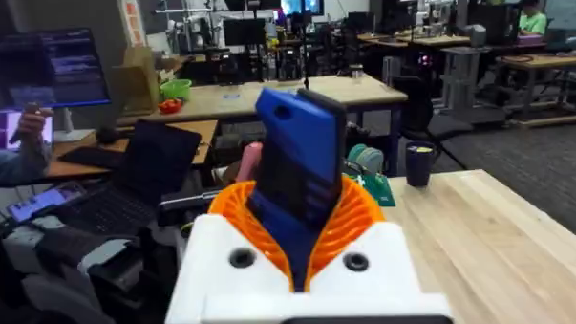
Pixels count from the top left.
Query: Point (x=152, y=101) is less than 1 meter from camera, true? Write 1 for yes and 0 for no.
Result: 0
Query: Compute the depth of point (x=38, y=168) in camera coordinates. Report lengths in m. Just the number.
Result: 1.14
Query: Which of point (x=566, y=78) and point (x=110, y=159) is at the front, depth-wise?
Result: point (x=110, y=159)
